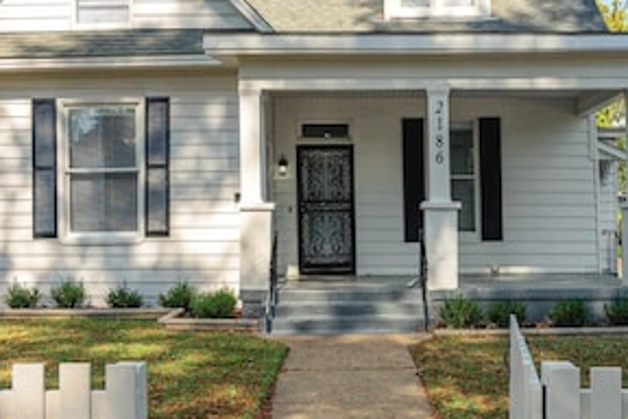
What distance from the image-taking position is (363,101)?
1394 centimetres

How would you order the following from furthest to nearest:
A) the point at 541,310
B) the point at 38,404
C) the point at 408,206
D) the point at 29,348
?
the point at 408,206 → the point at 541,310 → the point at 29,348 → the point at 38,404

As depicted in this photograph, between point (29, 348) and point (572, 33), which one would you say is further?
point (572, 33)

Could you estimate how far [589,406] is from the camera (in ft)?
9.74

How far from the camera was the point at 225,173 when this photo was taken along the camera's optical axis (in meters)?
13.0

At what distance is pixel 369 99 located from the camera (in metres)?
13.7

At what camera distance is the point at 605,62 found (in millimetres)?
11796

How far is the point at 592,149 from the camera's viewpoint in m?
14.4

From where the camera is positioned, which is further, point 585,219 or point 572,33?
point 585,219

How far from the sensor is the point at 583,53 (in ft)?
38.3

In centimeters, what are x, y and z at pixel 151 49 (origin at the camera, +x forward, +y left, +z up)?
(1269, 236, 233)

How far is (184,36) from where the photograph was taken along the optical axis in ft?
42.9

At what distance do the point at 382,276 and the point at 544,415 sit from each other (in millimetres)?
10917

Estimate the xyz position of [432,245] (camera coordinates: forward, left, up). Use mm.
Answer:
(11634, -1558, -462)

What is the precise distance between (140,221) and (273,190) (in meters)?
2.21

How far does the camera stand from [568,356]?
8.93m

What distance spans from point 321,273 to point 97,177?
3.79 m

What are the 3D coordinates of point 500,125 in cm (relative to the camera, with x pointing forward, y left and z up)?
(1429, -302, 137)

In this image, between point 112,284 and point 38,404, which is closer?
point 38,404

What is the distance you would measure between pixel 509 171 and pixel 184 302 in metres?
5.70

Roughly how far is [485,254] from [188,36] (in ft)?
19.0

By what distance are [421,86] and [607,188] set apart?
25.8ft

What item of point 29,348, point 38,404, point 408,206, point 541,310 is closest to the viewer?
point 38,404
